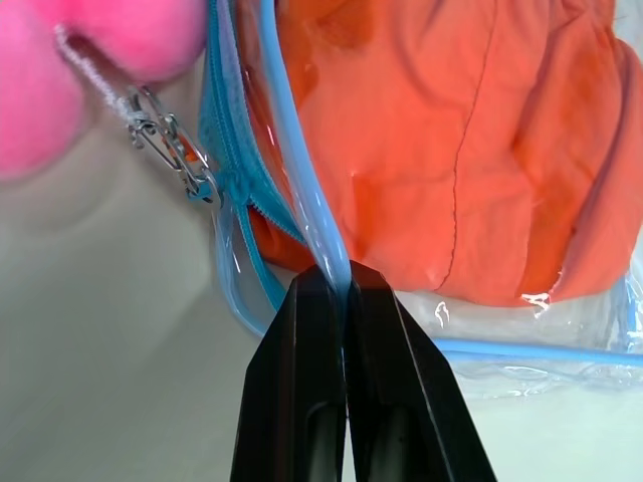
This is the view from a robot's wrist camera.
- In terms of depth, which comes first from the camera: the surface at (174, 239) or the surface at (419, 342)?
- The surface at (419, 342)
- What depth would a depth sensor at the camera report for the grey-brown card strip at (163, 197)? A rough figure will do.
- Not in frame
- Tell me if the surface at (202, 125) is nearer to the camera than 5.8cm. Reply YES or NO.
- NO
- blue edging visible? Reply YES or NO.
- YES
